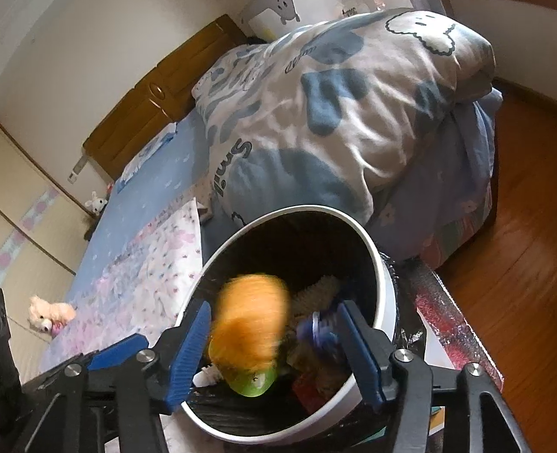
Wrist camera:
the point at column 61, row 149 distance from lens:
1892mm
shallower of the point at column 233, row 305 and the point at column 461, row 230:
the point at column 233, row 305
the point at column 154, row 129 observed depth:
2054mm
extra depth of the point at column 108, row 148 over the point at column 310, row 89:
1644mm
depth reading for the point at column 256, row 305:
214mm
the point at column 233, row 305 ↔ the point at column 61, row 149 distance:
2829mm
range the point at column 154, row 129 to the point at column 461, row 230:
2337mm
